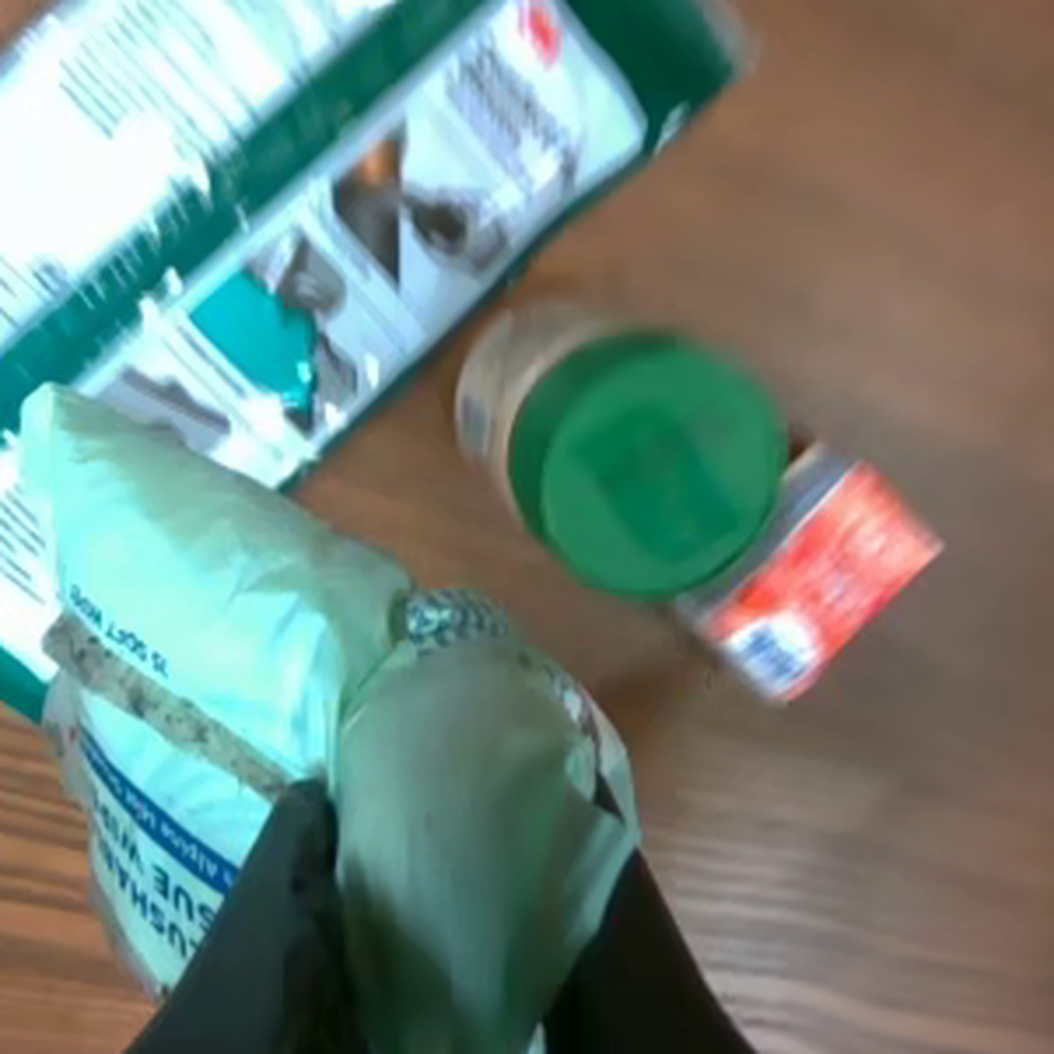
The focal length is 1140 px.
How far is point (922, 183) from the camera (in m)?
0.372
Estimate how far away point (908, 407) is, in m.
0.392
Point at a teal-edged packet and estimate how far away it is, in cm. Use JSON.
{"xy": [386, 47], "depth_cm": 30.5}
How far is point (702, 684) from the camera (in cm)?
40.1
